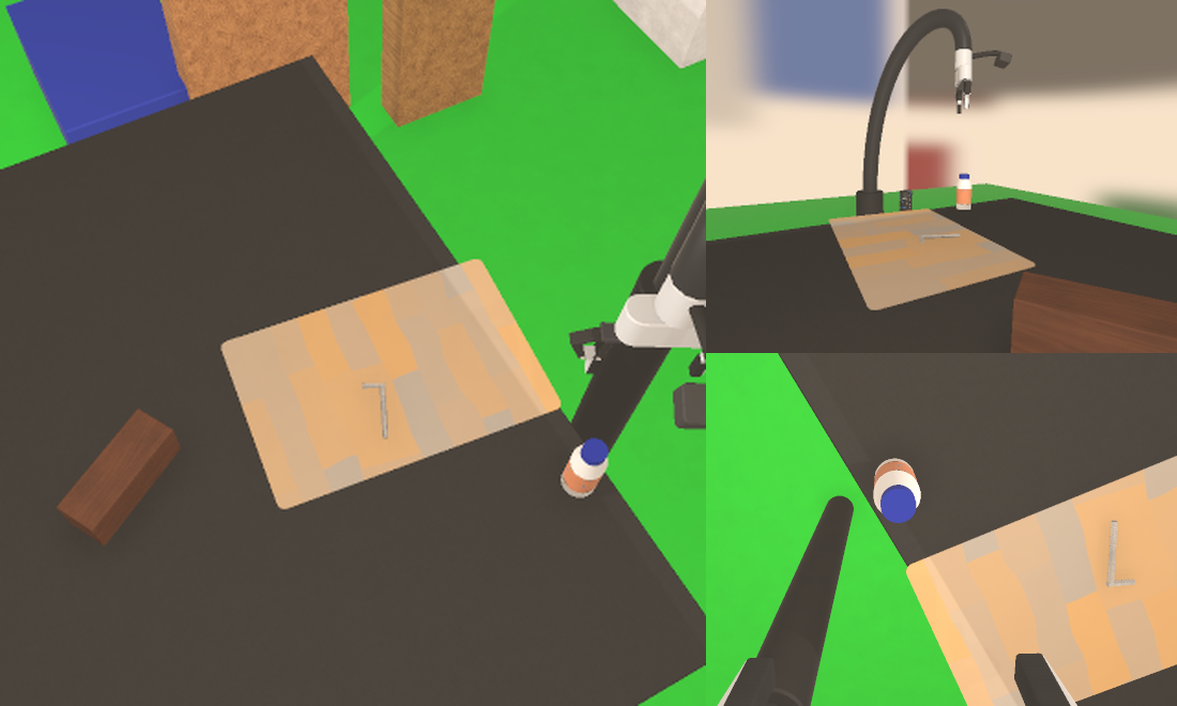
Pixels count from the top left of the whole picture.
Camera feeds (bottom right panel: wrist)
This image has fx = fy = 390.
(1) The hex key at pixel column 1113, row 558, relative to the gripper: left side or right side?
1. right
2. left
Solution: 1
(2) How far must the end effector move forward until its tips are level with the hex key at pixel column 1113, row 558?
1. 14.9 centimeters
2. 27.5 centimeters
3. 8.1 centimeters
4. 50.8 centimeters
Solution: 2
